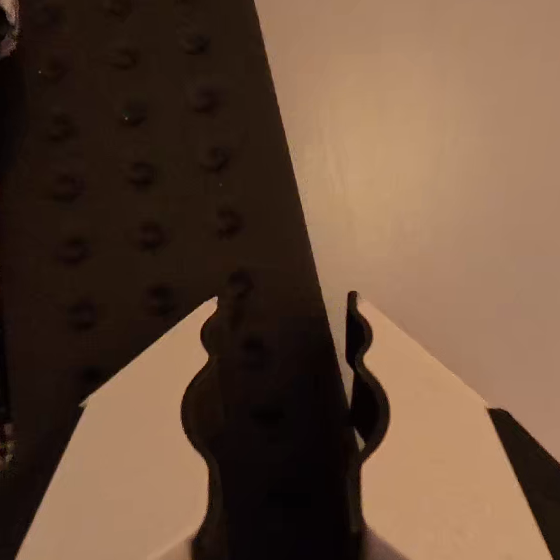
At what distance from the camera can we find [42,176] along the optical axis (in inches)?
6.75

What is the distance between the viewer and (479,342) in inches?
6.72

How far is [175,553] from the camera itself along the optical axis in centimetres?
6.3

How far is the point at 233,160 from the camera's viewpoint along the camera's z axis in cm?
17.3

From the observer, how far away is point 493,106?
204mm

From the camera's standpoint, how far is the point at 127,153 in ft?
0.571
